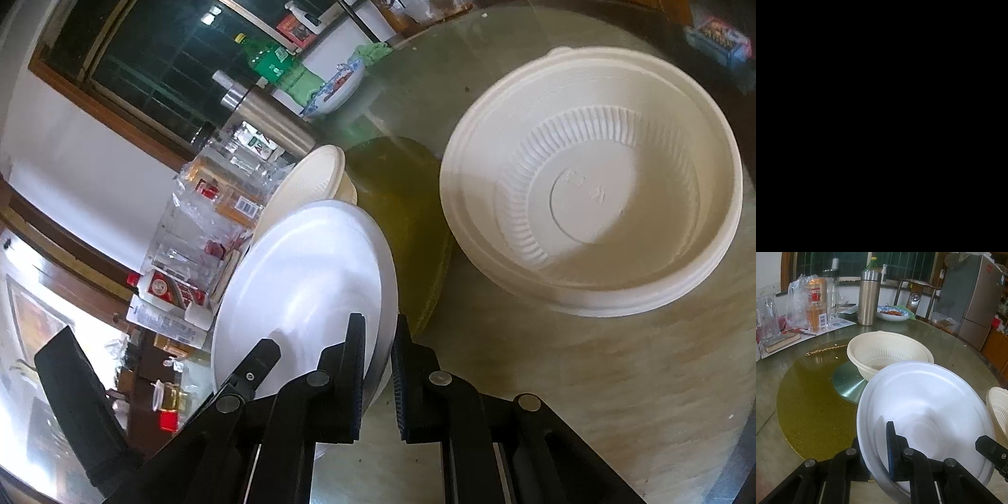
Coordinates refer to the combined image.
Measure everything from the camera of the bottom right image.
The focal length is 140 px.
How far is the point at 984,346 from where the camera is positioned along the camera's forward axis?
1.475 meters

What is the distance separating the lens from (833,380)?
0.220 metres

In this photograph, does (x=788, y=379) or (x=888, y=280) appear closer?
(x=788, y=379)

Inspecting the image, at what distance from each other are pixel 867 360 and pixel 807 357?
0.133 meters

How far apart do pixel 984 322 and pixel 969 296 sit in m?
0.412

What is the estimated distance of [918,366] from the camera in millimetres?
144

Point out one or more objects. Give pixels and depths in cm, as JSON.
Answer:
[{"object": "ribbed cream bowl", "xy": [890, 354], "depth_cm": 28.2}, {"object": "white foam bowl", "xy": [925, 408], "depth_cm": 15.9}]

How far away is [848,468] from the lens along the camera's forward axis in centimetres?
6.5

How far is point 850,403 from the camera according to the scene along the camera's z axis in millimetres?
193

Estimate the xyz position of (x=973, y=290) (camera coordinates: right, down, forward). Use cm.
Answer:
(87.2, -86.2, 88.9)

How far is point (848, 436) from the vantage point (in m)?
0.155

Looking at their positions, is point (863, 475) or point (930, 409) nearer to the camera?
point (863, 475)

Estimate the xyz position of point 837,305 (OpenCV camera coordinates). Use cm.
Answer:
(-16.6, -28.1, 45.0)

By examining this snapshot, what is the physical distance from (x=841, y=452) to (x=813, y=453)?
0.090 meters

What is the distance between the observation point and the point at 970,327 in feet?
3.858

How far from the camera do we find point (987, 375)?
0.375 metres

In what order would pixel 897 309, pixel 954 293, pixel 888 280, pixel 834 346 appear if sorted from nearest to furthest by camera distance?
pixel 834 346 < pixel 897 309 < pixel 954 293 < pixel 888 280

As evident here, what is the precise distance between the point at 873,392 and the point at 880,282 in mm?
405
